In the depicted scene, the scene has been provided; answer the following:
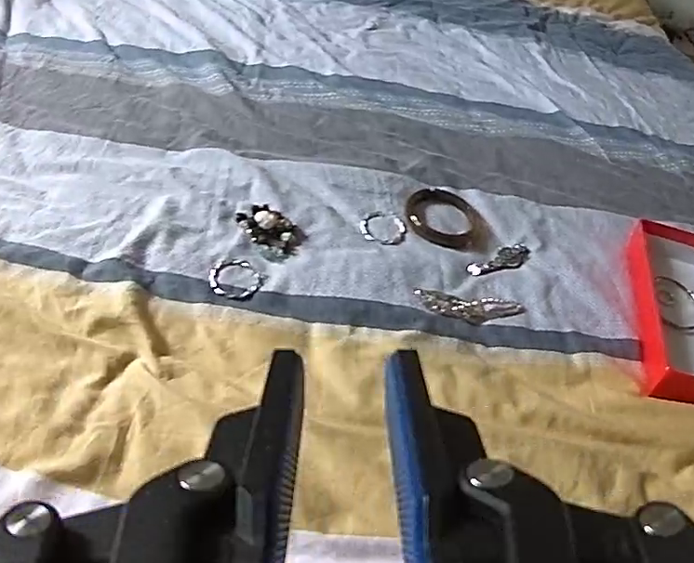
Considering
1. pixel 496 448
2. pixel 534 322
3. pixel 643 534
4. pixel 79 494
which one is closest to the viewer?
pixel 643 534

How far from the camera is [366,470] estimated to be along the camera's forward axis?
344mm

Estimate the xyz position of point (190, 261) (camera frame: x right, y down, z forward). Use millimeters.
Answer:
(-128, -15, 456)

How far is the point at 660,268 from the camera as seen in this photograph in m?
0.54

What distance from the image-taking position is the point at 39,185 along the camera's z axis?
1.617ft

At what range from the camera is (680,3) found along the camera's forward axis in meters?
1.77

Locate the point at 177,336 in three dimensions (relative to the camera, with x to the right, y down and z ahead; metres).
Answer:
(-0.124, 0.042, 0.408)

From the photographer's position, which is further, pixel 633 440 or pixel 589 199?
pixel 589 199

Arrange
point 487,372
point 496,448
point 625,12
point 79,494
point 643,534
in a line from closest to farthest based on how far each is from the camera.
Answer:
point 643,534, point 79,494, point 496,448, point 487,372, point 625,12

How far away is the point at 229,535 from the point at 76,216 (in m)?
0.46

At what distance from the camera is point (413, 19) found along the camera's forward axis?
1.00 meters

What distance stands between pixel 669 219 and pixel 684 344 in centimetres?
20.0

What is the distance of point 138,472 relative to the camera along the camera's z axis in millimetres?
324

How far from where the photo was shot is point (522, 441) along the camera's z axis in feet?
1.22

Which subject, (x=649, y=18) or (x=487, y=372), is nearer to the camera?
(x=487, y=372)

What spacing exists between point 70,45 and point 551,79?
0.78 m

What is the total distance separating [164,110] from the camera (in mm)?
628

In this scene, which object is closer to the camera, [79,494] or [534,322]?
[79,494]

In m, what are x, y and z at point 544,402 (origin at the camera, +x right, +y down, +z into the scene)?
(0.146, 0.093, 0.403)

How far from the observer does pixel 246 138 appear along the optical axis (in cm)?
60.0

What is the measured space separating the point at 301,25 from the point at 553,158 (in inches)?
19.02

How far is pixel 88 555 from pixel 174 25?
0.91 metres

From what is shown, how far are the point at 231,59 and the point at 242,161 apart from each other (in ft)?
0.93
